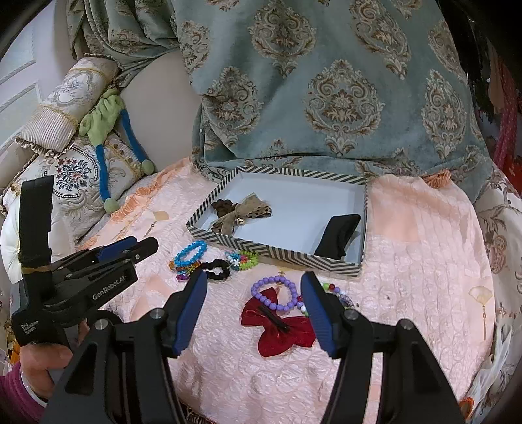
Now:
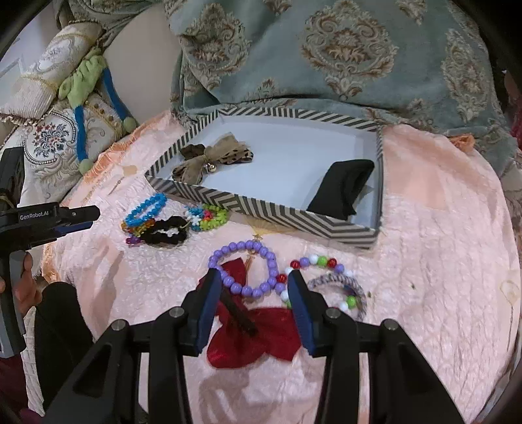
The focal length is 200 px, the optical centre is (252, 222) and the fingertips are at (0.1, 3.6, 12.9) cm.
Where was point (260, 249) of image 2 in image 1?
[285, 281]
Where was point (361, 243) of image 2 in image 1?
[351, 273]
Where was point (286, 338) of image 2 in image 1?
[306, 333]
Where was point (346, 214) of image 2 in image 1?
[339, 256]
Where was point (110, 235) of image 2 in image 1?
[159, 273]
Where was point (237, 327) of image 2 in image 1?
[276, 329]
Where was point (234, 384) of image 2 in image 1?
[276, 367]
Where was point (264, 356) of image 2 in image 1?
[293, 346]
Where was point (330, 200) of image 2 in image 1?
[329, 247]
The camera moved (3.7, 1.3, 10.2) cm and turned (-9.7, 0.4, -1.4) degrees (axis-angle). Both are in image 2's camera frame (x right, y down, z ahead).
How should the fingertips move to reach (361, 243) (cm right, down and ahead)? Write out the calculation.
Same point in image 1: (351, 273)
Lens distortion: too large to triangulate
Depth by eye: about 17.2 cm
Right of the camera: about 10.6 cm
Down from the camera: about 2.0 cm
Offset = (right, down, depth) - fingertips = (10.6, 2.0, 17.2) - (0.1, 3.6, 12.9) = (10.5, -1.6, 4.3) cm
Between the fingers? no
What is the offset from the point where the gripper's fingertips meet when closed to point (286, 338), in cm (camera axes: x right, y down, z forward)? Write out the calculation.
Same point in image 1: (306, 333)
Lens distortion: too large to triangulate
Depth by eye: about 12.8 cm
Right of the camera: about 2.5 cm
Down from the camera: about 8.5 cm
Offset = (right, down, depth) - fingertips = (2.5, 8.5, 12.8) - (0.1, 3.6, 12.9) = (2.4, 4.9, -0.1) cm
Between the fingers? no
